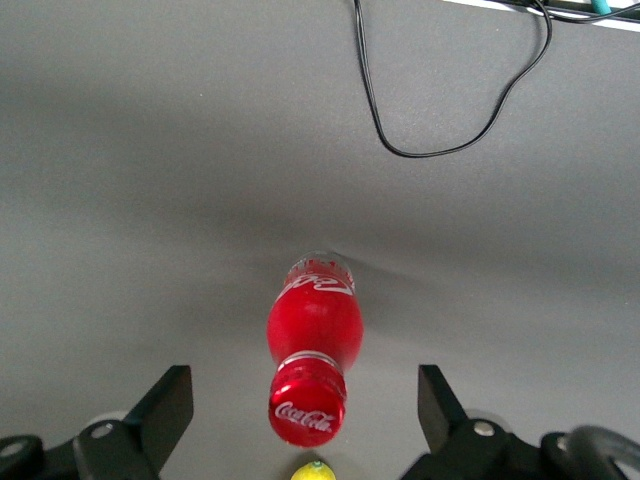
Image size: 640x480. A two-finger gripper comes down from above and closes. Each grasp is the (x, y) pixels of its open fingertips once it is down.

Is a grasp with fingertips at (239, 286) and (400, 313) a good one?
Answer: No

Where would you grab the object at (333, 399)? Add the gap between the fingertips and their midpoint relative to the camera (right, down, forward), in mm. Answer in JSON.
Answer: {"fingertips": [[249, 371], [368, 379]], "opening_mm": 49, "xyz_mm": [-6, 56, 160]}

